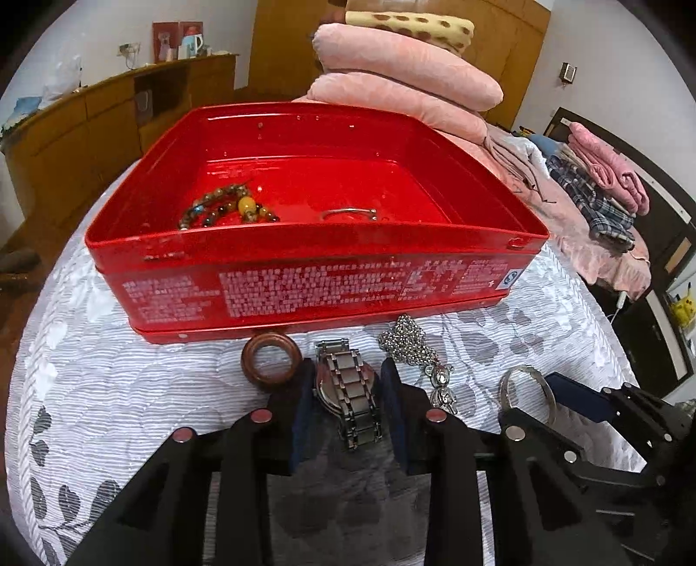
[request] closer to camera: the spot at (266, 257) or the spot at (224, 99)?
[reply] the spot at (266, 257)
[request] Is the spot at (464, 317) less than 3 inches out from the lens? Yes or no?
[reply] no
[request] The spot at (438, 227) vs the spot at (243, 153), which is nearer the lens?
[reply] the spot at (438, 227)
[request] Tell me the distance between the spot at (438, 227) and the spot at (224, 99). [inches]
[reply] 107.7 inches
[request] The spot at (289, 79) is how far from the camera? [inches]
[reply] 102.0 inches
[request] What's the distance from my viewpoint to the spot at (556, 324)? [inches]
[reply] 7.0 inches
